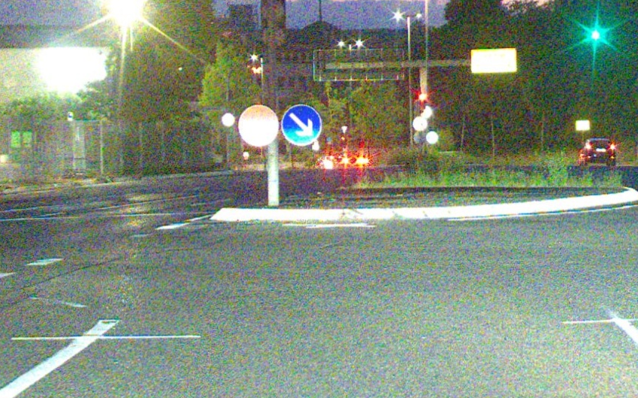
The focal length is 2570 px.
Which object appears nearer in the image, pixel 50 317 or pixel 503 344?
pixel 503 344

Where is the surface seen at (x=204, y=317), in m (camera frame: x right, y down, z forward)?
(-0.86, 0.88, 19.33)

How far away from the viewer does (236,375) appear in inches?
592

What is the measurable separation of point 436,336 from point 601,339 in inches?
44.9

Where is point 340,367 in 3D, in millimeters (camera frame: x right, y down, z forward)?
(128, 1002, 15423)

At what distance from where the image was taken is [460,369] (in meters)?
15.5

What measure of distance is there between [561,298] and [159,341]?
203 inches

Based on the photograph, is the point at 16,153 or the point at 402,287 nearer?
the point at 402,287

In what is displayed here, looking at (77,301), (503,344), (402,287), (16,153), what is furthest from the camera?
(16,153)

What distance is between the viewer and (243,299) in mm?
21109

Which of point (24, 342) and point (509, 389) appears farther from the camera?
point (24, 342)

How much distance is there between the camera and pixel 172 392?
13.9 meters

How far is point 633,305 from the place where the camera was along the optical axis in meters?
20.8

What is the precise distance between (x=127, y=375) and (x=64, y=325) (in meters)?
3.65

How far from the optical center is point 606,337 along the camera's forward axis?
58.1 ft

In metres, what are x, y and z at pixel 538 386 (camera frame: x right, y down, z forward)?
(1.24, 1.05, 14.49)

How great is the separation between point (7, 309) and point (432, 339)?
4.24 metres

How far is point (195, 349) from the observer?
16.6 m

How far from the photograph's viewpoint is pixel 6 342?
1701 centimetres

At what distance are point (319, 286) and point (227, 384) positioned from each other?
8.51m

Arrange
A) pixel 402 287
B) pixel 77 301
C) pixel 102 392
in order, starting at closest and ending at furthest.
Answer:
pixel 102 392 < pixel 77 301 < pixel 402 287

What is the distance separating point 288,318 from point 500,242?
10.9 metres

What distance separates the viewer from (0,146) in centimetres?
7458
